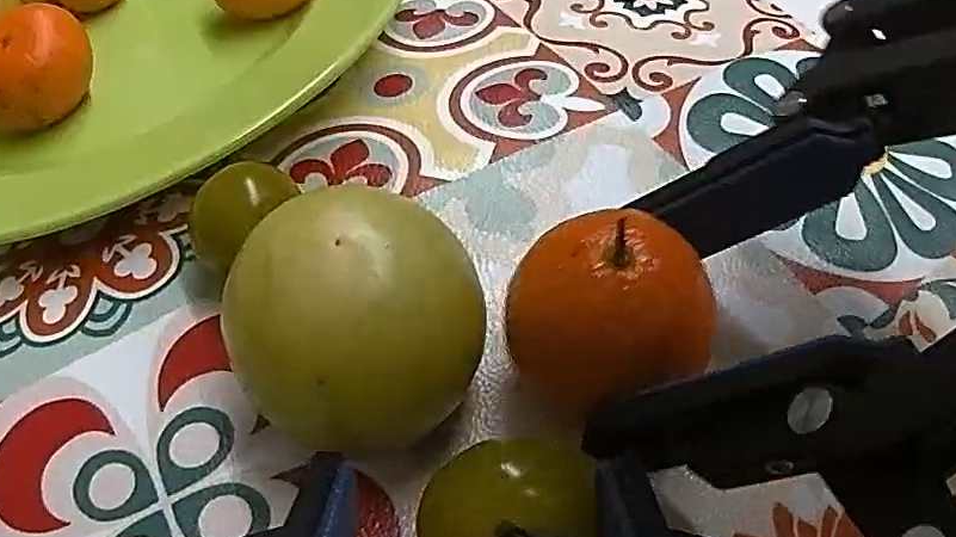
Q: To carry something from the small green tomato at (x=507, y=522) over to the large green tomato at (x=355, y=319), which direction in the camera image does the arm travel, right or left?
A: left
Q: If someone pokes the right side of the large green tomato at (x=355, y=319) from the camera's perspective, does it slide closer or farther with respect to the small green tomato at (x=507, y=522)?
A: farther
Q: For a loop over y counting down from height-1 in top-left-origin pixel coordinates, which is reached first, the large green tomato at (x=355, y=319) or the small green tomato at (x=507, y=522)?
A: the small green tomato
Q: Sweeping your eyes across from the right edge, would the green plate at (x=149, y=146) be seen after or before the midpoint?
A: after
